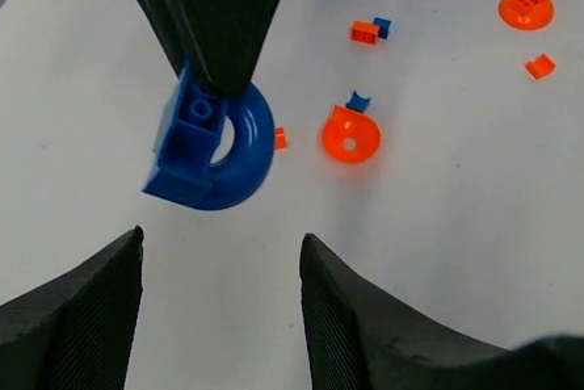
Query: Should a rope on the blue lego near (187, 179) be pulled rightwards to centre it in the frame?
A. no
B. yes
Result: B. yes
Query: To carry something from the blue lego near (187, 179) over to the orange disc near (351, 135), which direction in the camera image does the arm travel, left or right?
A. right
B. left
Result: A. right
Query: If a flash went off at the camera, which object would its light reach last, the blue lego near (187, 179) or the orange disc?
A. the orange disc
B. the blue lego
Result: A. the orange disc
Query: If someone said the orange disc is farther from the camera than the blue lego near (187, 179), would they be right or wrong?
A. right
B. wrong
Result: A. right
